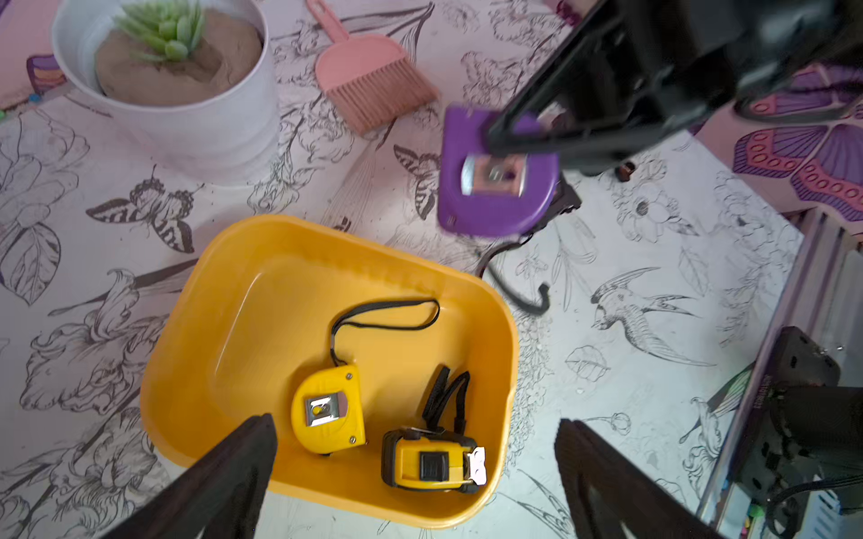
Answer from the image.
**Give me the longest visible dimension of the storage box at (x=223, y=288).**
I make the storage box at (x=223, y=288) about 24.0 cm.

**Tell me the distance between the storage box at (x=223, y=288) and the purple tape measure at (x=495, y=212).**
Somewhere around 21.6 cm.

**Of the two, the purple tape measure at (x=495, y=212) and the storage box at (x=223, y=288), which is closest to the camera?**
Closer: the purple tape measure

